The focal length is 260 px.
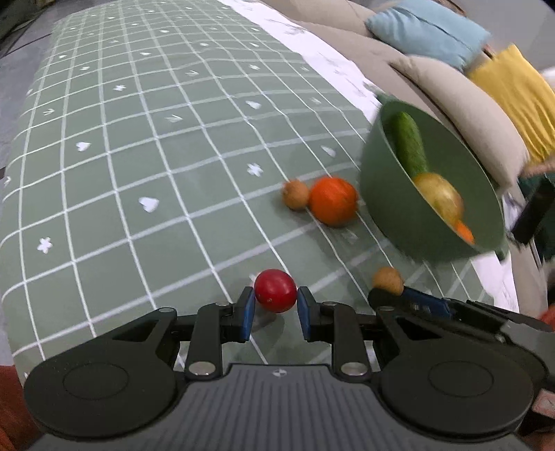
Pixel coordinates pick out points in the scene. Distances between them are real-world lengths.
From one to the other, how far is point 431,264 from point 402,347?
23.3 cm

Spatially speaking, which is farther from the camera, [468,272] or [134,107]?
[468,272]

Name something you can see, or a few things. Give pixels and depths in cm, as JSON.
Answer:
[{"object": "beige cushion", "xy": [461, 115], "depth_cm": 44.3}, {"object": "small red fruit", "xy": [275, 290], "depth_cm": 14.7}, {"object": "green checked tablecloth", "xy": [138, 156], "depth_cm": 20.3}]

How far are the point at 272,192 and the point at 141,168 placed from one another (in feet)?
0.396

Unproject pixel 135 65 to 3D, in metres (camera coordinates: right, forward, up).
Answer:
(-0.202, 0.266, 0.234)

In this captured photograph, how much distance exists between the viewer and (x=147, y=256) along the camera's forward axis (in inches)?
6.64

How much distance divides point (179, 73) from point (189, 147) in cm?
14.9

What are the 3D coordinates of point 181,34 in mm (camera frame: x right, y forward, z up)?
(-175, 341, 357)

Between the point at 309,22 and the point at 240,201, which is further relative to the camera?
the point at 309,22

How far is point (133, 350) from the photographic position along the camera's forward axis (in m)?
0.061

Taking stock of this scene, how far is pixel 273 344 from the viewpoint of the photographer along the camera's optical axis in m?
0.168

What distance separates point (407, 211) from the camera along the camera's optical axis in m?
0.188

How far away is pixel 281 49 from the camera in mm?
398

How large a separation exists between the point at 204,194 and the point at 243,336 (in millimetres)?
138

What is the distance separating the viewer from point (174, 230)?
185 millimetres

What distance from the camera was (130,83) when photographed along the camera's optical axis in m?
0.246

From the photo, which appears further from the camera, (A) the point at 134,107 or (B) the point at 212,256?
(A) the point at 134,107

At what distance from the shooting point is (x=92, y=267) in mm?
150
